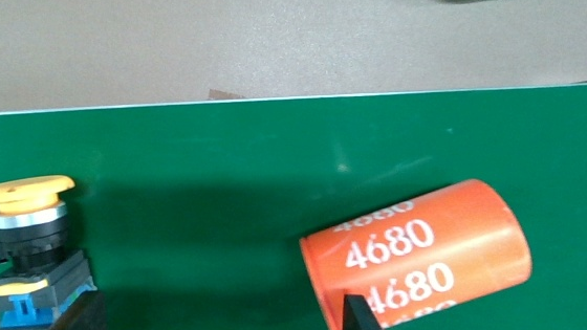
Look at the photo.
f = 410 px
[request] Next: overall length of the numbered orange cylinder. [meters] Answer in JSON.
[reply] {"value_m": 0.087}
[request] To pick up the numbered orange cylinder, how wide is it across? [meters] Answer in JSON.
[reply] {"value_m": 0.046}
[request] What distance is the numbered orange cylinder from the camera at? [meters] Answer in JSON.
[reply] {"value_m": 0.162}
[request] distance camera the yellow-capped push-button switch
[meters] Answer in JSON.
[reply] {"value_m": 0.173}
